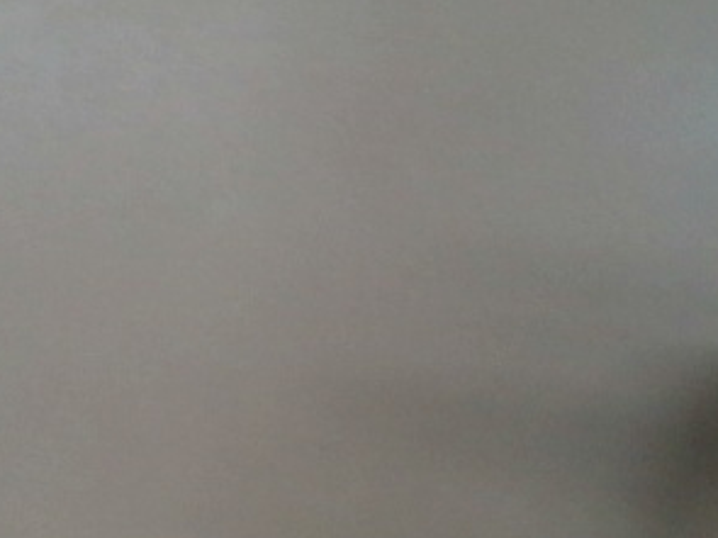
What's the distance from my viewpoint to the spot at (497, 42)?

24.2 in

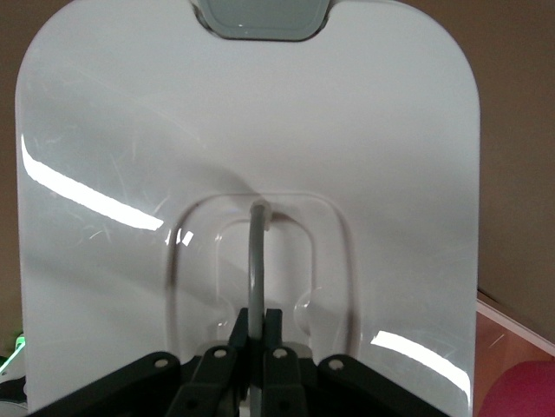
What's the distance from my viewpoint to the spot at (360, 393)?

3.8 in

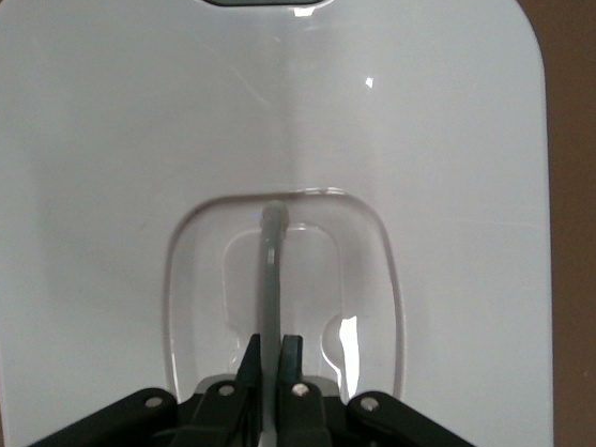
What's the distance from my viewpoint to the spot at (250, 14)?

6.3 in

